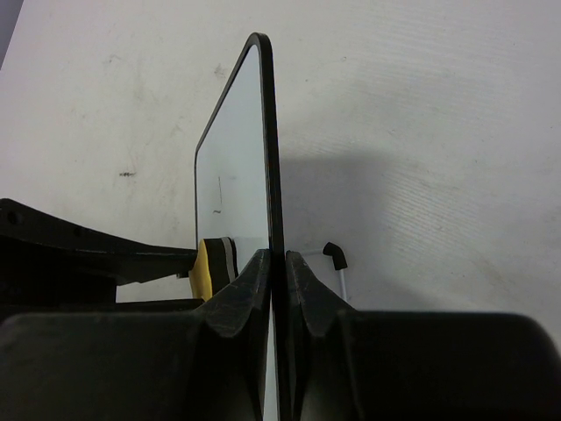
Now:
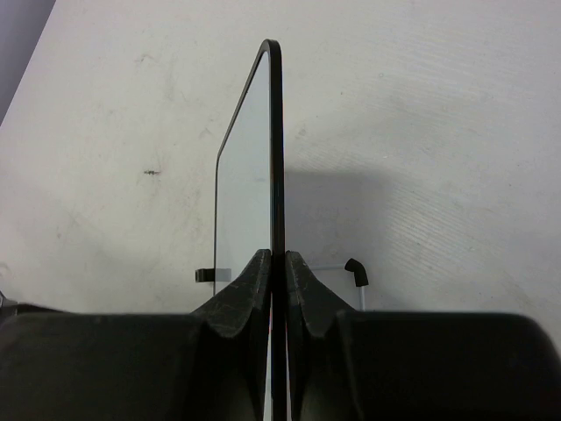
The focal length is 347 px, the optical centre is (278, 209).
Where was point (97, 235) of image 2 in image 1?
hidden
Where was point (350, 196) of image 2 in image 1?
[320, 183]
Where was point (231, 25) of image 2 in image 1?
[195, 19]
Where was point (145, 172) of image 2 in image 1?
[121, 174]
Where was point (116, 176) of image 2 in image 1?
[92, 180]
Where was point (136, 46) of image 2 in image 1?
[103, 46]
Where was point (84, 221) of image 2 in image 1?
hidden
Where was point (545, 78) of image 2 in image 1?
[505, 50]
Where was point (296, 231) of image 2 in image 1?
hidden
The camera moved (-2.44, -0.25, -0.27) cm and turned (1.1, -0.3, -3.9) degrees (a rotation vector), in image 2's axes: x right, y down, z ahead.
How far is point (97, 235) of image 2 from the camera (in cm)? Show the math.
Same point in image 1: hidden, so can't triangulate
Estimated depth ≈ 45.4 cm
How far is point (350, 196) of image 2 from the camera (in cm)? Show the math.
Same point in image 1: (320, 183)
Lens distortion: small
With the camera's turn undone = (320, 183) rotated by (-1.1, 0.3, 3.9) degrees = (323, 193)
Shift in x = 323 − 350 = -27 px
Pixels from centre = 323 − 278 = 45 px
Depth = (focal length × move right − pixels from centre × move ahead) ÷ shift = (347 × (-2.44) − 45 × (-0.27)) ÷ (-27) = (-846.68 − (-12.15)) ÷ (-27) = -834.53 ÷ (-27) = 30.9 cm
